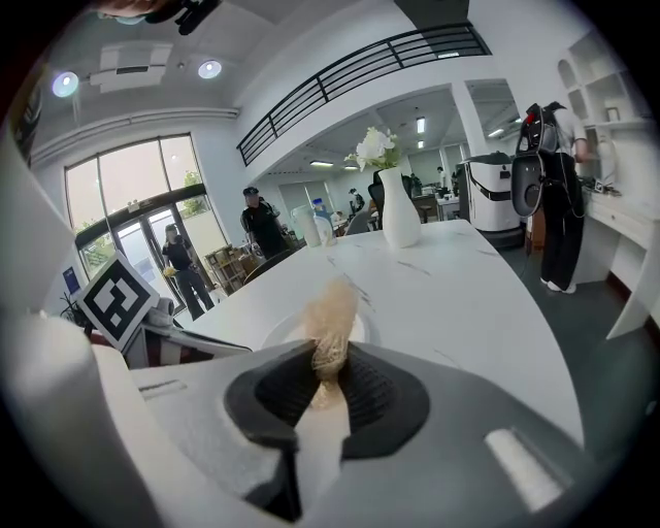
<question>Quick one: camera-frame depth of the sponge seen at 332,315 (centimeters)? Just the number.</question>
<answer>10.6</answer>
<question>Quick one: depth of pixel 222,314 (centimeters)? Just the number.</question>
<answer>35.4</answer>
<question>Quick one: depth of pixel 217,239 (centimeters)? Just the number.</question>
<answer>366.5</answer>
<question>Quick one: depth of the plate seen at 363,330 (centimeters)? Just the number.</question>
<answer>18.4</answer>
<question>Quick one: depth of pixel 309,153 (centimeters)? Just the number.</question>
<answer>370.3</answer>
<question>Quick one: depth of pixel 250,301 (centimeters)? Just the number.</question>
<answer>37.4</answer>
